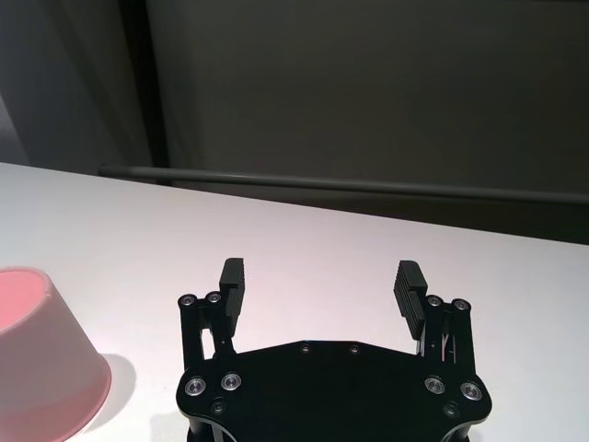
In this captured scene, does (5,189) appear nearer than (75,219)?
No

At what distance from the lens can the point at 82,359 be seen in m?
0.201

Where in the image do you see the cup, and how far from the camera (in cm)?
(42, 349), 17.3 cm

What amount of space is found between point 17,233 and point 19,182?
0.119 m

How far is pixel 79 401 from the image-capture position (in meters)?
0.199

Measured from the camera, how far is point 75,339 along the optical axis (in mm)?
197

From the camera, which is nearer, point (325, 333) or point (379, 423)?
point (379, 423)

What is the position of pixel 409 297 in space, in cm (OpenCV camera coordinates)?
(4.8, 3.1, 15.4)

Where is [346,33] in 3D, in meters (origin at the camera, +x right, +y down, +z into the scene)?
(0.100, -0.384, 0.723)

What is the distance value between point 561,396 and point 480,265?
0.126 m

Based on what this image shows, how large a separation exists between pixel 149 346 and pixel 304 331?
4.29 inches

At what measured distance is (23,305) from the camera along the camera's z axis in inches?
6.71

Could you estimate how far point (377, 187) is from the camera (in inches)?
27.97

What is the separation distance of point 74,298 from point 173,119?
0.672 meters

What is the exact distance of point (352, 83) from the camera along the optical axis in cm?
77.5

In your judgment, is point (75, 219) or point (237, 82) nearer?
point (75, 219)

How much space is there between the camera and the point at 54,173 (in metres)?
0.461

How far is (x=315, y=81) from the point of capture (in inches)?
30.71
